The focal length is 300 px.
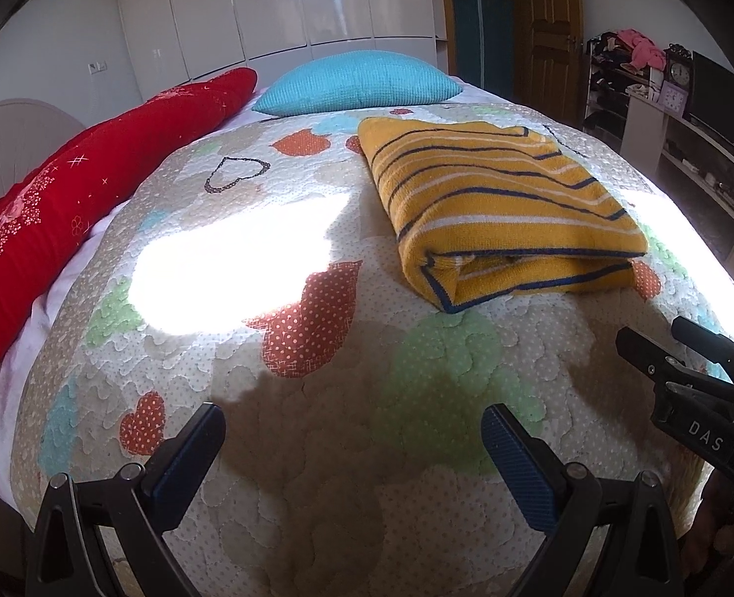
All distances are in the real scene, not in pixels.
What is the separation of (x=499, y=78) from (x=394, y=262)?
3412mm

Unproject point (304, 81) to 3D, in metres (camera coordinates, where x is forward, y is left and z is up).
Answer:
(0.489, 0.120, 0.442)

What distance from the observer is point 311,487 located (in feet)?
0.378

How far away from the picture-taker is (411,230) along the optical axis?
17.0 cm

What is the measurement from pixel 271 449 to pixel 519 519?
4.82 inches

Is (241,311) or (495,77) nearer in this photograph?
(241,311)

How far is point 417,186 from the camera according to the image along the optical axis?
0.183 metres

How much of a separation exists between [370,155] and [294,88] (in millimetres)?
387

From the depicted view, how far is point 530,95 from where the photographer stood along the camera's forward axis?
2118mm

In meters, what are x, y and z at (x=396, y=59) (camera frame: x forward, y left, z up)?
(0.495, -0.068, 0.510)

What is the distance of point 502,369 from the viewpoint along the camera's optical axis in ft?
0.482

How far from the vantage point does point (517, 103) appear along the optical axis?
238.5 cm

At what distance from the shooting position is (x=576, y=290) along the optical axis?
175mm

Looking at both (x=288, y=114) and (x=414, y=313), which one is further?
(x=288, y=114)

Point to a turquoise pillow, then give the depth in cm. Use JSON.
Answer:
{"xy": [356, 82], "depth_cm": 49.5}

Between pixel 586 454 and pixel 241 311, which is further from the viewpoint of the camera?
pixel 241 311

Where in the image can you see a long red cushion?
(61, 193)

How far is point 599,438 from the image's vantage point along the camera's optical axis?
112mm

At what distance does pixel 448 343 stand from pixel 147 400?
189 mm

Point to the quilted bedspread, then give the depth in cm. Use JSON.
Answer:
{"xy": [307, 479], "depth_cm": 11.8}
